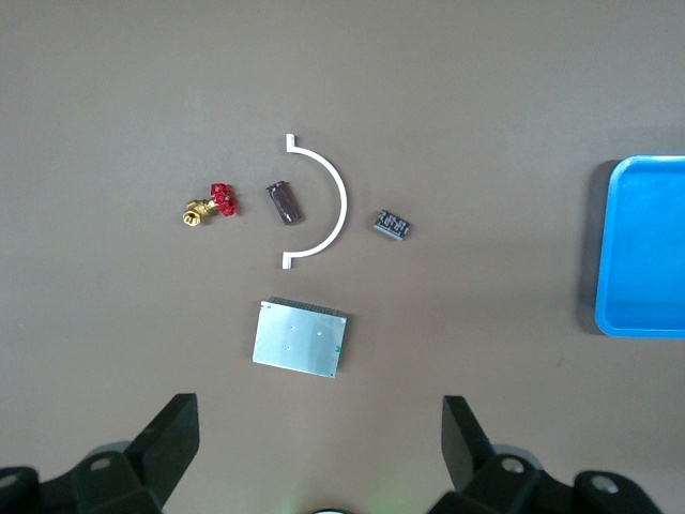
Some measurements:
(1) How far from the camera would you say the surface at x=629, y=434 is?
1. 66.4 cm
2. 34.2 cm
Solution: 1
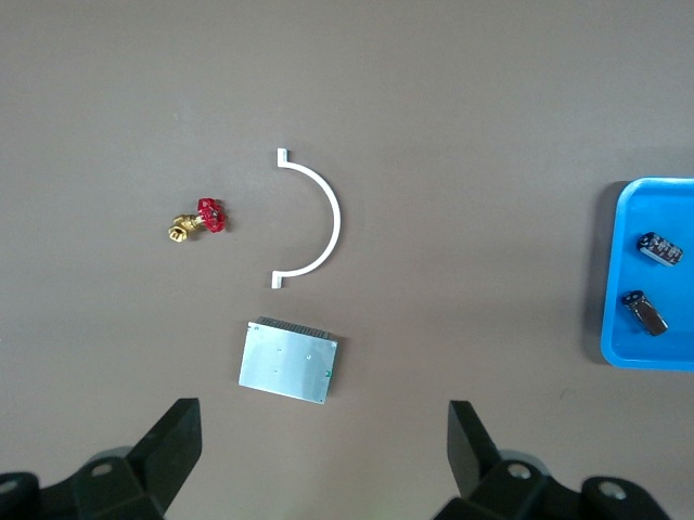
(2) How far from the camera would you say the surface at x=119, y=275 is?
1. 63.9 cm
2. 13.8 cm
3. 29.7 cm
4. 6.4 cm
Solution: 1
